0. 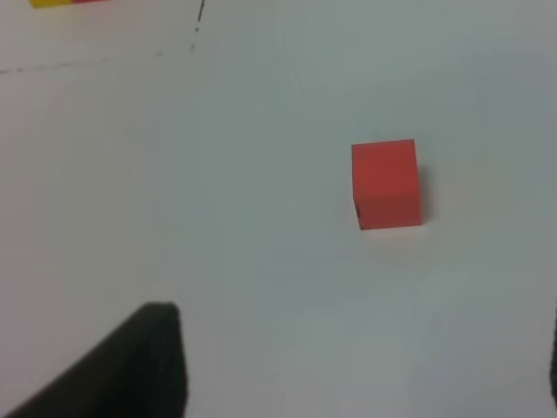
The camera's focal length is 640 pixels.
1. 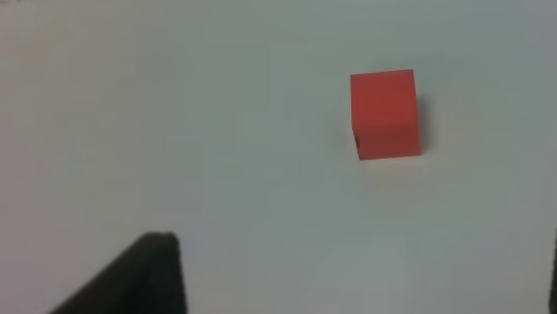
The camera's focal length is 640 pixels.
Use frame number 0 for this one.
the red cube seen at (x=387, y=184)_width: 0.038 metres.
